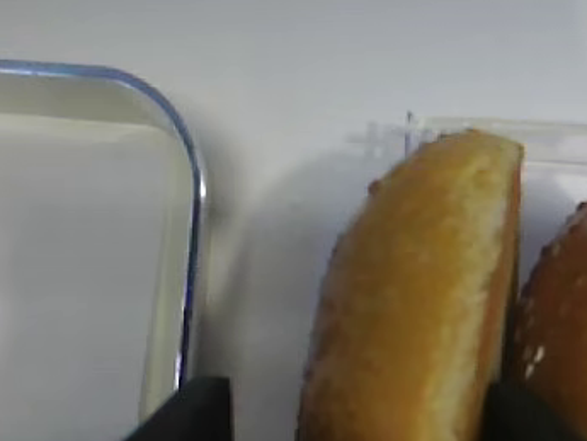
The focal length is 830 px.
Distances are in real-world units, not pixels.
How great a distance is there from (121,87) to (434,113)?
7.8cm

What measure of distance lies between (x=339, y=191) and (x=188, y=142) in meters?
0.040

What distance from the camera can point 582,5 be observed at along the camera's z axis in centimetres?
19.6

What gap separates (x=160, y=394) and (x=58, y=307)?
0.127 feet

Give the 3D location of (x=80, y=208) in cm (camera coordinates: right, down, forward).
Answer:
(-5.8, -0.3, 23.6)

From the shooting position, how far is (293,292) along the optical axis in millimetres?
218

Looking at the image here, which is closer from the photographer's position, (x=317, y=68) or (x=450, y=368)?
(x=450, y=368)

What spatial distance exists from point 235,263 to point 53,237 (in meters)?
0.053

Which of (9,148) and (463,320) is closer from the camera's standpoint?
(463,320)

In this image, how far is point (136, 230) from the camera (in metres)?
0.230

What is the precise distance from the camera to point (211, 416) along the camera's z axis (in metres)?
0.105

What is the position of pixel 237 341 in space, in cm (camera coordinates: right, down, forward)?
(-1.5, 3.2, 22.3)

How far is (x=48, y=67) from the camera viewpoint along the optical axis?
216 mm

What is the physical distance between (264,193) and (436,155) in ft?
0.343

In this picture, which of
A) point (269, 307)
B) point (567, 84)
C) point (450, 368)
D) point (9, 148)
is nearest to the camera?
point (450, 368)

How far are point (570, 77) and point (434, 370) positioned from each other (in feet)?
0.388

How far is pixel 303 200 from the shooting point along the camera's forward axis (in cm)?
21.7

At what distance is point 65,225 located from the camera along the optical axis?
0.778 ft

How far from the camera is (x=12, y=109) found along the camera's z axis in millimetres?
242

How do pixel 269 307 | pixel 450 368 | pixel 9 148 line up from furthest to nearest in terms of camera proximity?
pixel 9 148 > pixel 269 307 > pixel 450 368

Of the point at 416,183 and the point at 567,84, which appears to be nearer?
the point at 416,183

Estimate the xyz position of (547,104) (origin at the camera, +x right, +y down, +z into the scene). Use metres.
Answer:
(0.061, -0.028, 0.198)

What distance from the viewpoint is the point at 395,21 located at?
0.690ft
